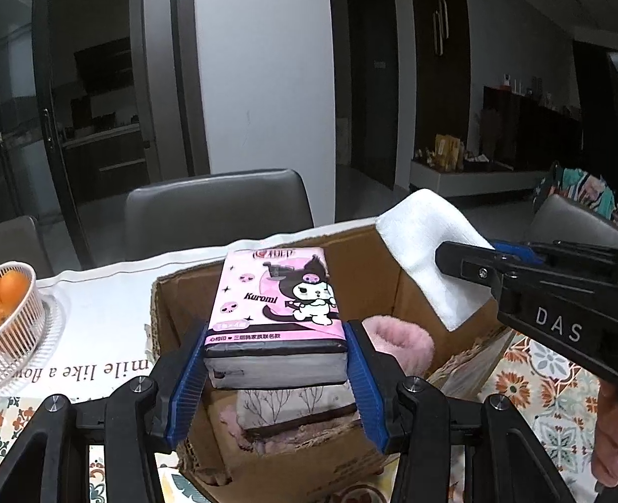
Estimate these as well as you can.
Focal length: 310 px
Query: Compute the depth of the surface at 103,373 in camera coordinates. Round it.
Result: 28 cm
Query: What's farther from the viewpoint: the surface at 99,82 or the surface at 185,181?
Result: the surface at 99,82
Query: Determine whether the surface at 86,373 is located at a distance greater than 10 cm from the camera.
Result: yes
